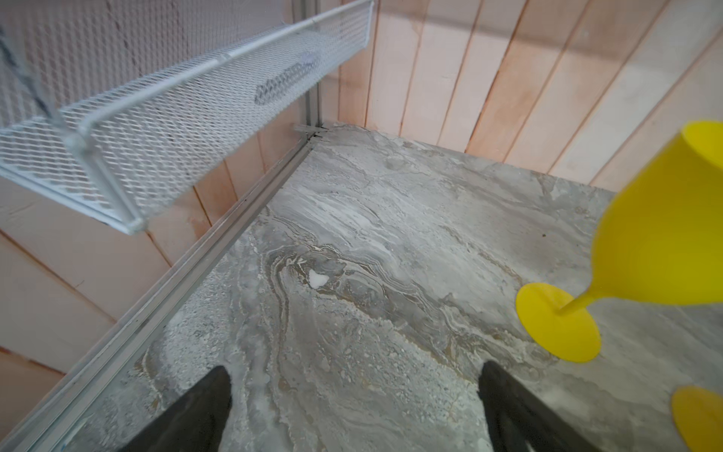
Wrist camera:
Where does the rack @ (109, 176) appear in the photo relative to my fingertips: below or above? above
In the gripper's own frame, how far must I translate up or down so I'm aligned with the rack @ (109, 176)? 63 mm up
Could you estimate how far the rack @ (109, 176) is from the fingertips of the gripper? 116 mm
